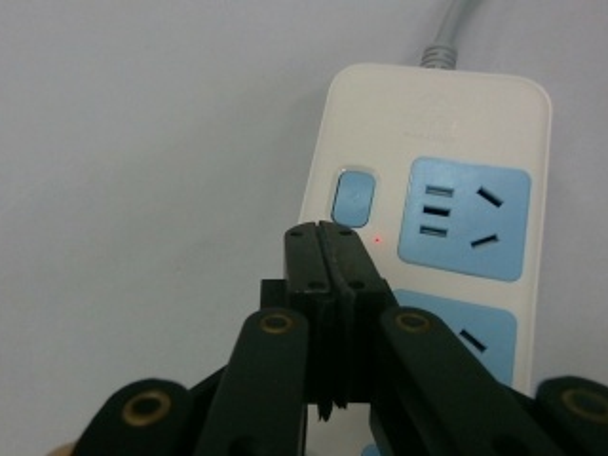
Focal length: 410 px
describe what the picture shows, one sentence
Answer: A black gripper is positioned over a white power strip with blue socket panels, a blue switch and a small lit red light, lying on a plain pale surface.
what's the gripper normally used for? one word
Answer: Grasping
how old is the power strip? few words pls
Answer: Can't tell from the photo.
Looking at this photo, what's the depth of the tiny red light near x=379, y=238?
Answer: 12.6 centimetres
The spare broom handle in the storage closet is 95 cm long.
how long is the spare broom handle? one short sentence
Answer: The spare broom handle is 95 cm long.
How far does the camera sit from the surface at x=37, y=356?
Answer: 16.0 centimetres
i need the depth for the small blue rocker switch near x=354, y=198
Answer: 13.0 centimetres
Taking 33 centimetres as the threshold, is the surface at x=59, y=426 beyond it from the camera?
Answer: no
